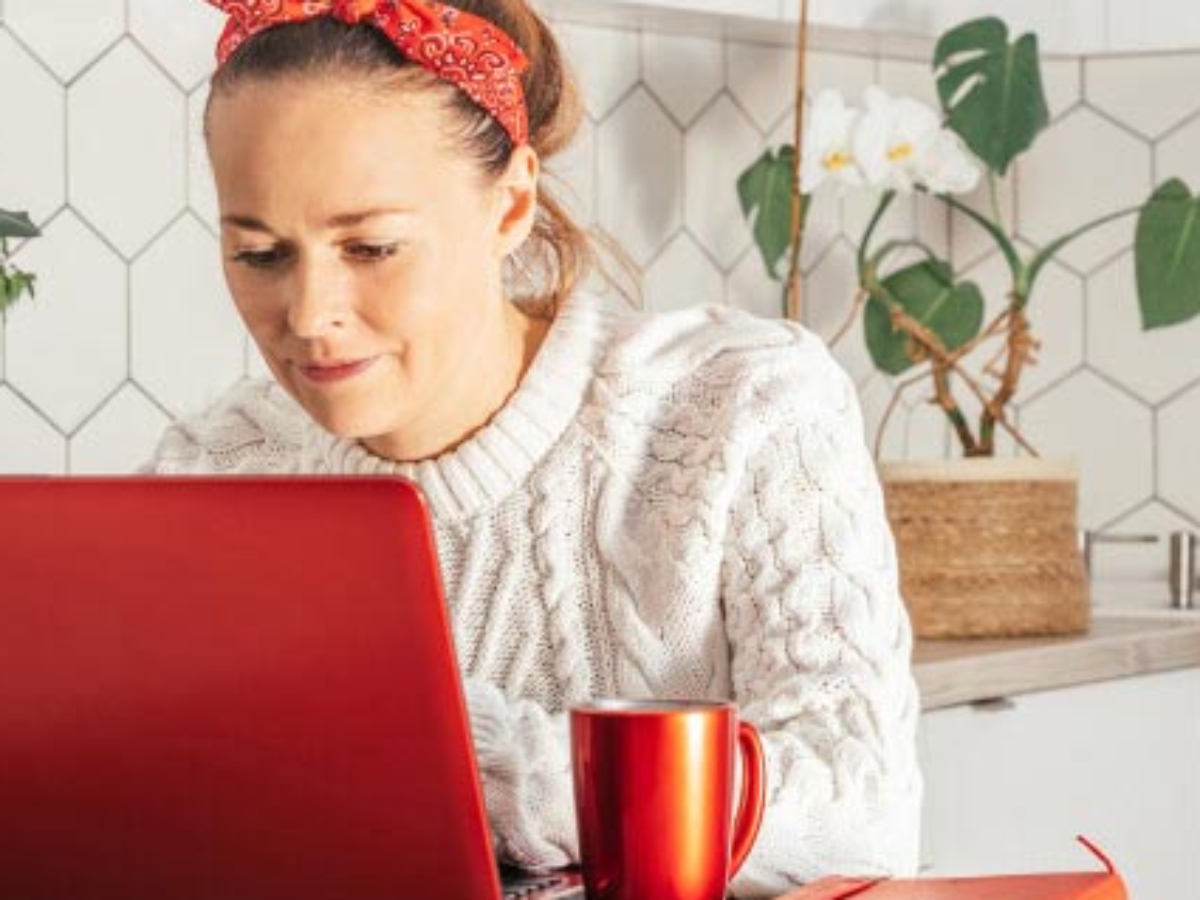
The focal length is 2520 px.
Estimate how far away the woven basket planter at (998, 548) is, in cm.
240.2
